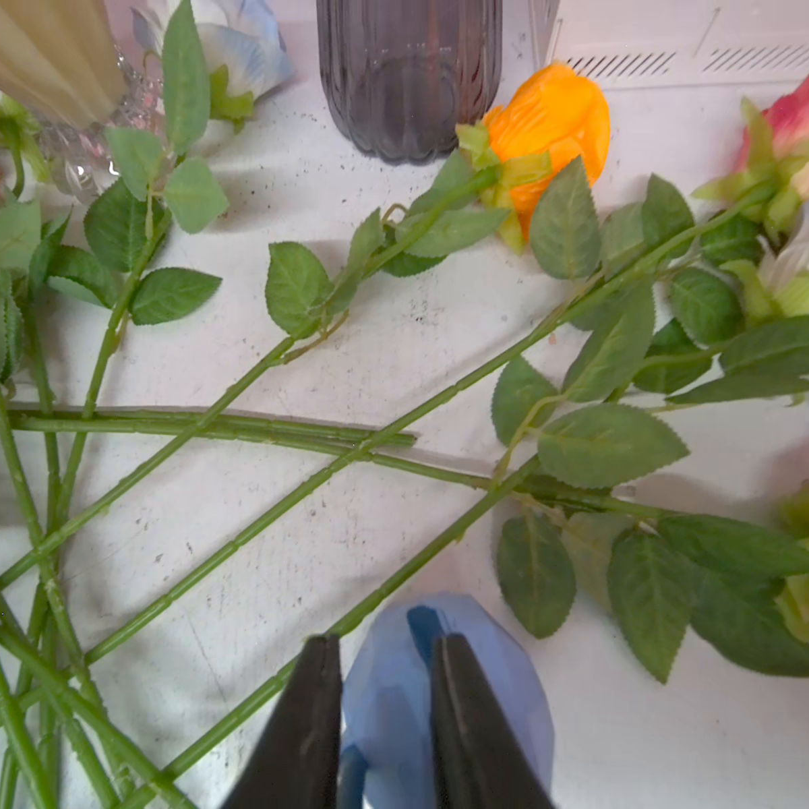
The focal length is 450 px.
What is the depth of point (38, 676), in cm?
17.8
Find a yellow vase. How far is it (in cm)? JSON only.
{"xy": [34, 48], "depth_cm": 21.0}
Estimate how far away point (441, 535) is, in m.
0.21
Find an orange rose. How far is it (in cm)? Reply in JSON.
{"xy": [554, 133], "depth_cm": 21.8}
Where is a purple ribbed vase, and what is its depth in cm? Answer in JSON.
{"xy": [408, 77], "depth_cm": 22.7}
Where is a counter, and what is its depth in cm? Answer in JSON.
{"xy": [680, 756], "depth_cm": 18.1}
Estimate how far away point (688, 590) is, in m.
0.19
